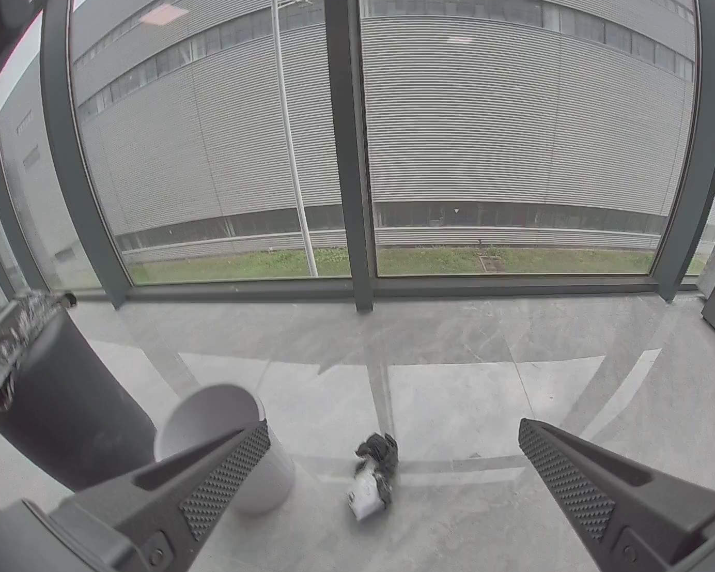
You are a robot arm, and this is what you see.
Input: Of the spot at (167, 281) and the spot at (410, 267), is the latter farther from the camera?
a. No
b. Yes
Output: a
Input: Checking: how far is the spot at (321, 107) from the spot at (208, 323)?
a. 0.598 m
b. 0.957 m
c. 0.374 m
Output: b
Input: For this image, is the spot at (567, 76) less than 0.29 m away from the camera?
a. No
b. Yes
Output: a
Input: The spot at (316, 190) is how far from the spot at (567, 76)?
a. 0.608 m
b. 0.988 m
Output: b
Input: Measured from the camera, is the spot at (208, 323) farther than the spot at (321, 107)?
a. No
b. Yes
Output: b
